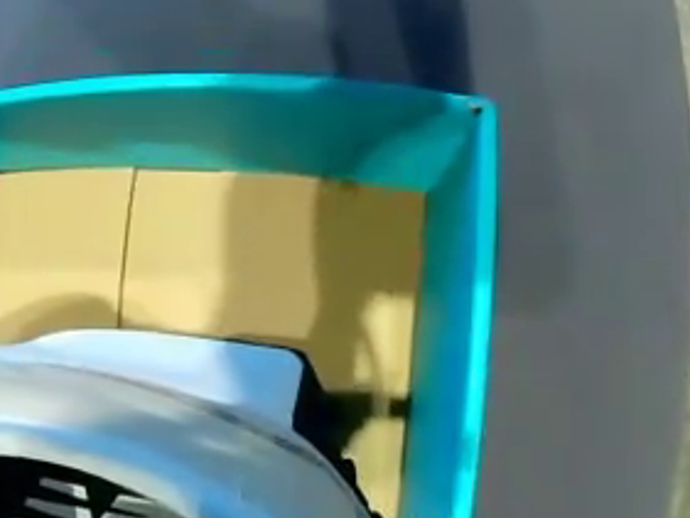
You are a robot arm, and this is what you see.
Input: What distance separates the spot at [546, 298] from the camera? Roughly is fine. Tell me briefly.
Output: Along the camera's viewing axis, the spot at [546, 298] is 36 centimeters out.
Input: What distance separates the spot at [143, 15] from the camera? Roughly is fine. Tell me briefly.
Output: Along the camera's viewing axis, the spot at [143, 15] is 38 centimeters out.
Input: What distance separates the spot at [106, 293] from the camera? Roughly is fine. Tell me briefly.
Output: Along the camera's viewing axis, the spot at [106, 293] is 35 centimeters out.
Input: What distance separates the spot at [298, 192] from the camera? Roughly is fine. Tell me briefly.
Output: Along the camera's viewing axis, the spot at [298, 192] is 36 centimeters out.
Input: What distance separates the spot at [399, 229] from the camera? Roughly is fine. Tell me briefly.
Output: Along the camera's viewing axis, the spot at [399, 229] is 36 centimeters out.
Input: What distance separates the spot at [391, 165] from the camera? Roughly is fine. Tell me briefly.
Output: Along the camera's viewing axis, the spot at [391, 165] is 32 centimeters out.
